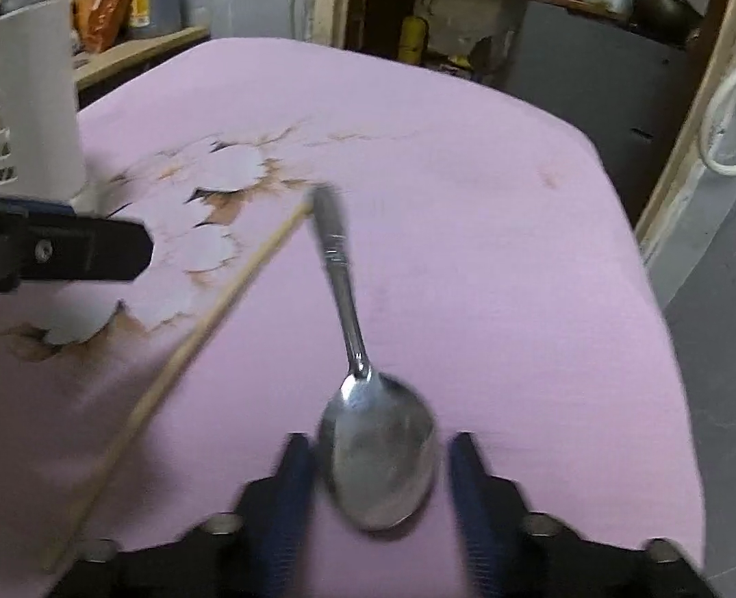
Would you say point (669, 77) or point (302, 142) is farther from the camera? point (669, 77)
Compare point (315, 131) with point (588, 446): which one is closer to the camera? point (588, 446)
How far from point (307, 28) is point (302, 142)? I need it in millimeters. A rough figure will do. approximately 557 millimeters
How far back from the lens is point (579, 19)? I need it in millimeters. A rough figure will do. approximately 750 millimeters
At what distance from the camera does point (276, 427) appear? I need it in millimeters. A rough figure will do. approximately 125 millimeters
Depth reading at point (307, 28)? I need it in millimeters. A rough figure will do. approximately 646 millimeters
